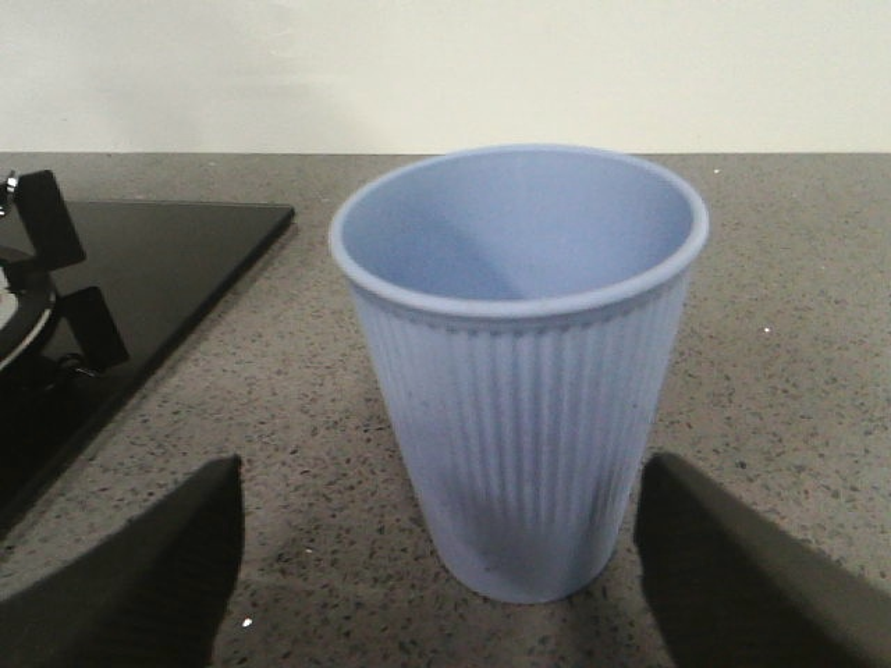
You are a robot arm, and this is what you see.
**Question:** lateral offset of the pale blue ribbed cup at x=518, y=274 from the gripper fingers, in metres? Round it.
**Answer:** right by 0.02

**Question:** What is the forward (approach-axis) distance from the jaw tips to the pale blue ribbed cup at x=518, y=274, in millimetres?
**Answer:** 93

